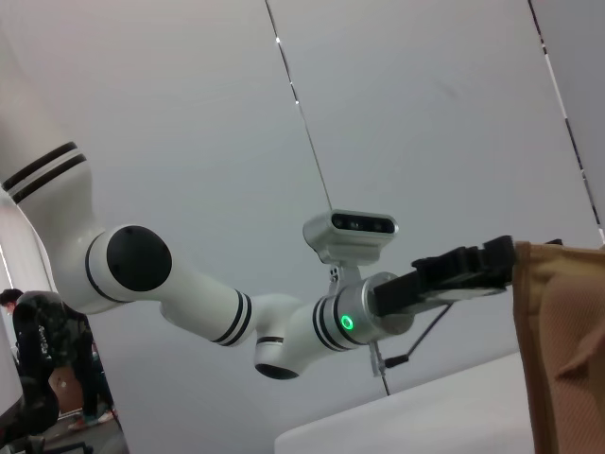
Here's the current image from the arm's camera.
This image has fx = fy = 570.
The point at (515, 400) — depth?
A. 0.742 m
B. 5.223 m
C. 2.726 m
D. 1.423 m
A. 0.742 m

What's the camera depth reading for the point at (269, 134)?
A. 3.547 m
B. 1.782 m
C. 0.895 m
C. 0.895 m

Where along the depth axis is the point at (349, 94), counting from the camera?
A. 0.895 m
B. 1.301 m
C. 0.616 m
A. 0.895 m

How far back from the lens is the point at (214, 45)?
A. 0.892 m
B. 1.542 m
A. 0.892 m

